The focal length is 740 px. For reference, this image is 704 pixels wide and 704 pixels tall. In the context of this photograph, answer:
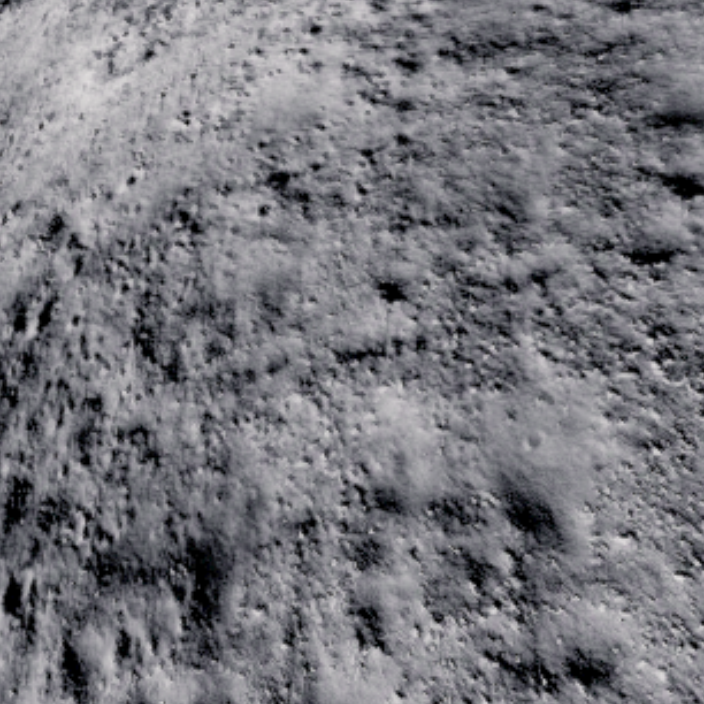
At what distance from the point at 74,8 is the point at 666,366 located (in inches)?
1678

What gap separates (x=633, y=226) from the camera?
8252mm

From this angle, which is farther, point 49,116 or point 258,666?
point 49,116

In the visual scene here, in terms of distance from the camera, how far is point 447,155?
36.1 feet

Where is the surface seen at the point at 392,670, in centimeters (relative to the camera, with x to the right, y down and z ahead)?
(44, 284, 760)

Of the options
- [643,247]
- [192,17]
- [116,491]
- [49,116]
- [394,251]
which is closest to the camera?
[643,247]

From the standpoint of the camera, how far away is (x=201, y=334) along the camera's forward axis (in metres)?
12.5

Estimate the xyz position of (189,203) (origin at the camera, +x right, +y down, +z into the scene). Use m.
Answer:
(-3.28, -3.14, 15.43)

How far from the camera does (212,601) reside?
30.9 ft

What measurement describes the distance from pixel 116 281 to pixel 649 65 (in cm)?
1093

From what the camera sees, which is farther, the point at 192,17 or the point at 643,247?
the point at 192,17

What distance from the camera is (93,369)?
14.0 m

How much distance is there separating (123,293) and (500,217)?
325 inches

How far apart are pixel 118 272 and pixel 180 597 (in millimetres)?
7794

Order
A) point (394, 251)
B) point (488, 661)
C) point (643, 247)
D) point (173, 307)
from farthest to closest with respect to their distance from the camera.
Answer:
1. point (173, 307)
2. point (394, 251)
3. point (643, 247)
4. point (488, 661)

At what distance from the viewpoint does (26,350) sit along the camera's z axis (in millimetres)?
16052

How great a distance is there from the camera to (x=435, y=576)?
7767mm

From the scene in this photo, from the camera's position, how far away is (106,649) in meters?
10.0

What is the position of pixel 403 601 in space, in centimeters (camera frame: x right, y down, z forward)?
(57, 234, 786)

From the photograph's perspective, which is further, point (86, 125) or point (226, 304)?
point (86, 125)

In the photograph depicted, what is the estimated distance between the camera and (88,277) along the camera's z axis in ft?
53.6

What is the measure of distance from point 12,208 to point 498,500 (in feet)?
66.0

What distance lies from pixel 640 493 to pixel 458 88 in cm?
758
